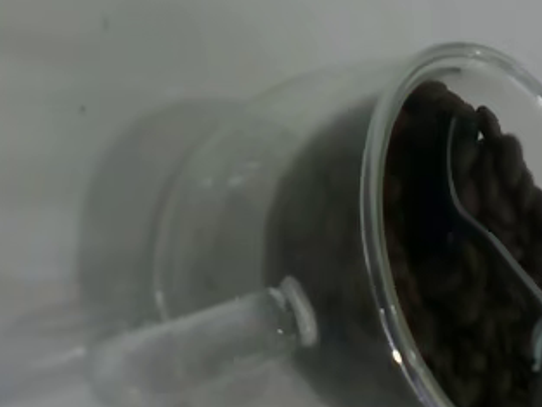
Depth of the point at (466, 251) from the viewer? (in mm)
202
Tell me if the point at (347, 174) is beyond 300 millimetres from the camera.
No.
For the log: distance between the point at (116, 359) and the point at (515, 75)? (in mm)
107
Depth of the point at (515, 75) from the viewer? (in mm)
227
I need to know: is the point at (331, 265) nearer the camera than the point at (198, 226) is?
Yes.
